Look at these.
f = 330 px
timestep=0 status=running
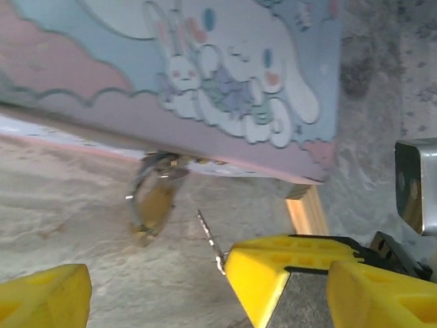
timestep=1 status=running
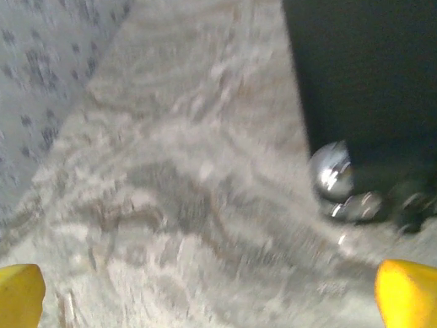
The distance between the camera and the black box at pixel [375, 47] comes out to 16.2 cm.
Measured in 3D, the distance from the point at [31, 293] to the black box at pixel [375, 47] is 17.3 cm.
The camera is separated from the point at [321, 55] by 17.3 cm.
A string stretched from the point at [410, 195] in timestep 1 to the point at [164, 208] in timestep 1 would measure 15.4 cm.
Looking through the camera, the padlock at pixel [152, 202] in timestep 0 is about 15.6 cm away.
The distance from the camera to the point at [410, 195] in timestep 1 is 13.7 cm.
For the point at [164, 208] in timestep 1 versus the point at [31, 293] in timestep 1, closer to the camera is the point at [31, 293] in timestep 1.
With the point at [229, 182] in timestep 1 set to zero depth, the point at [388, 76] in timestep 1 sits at -7.9 cm.
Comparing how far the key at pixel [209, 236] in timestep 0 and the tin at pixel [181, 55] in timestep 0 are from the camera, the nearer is the tin.
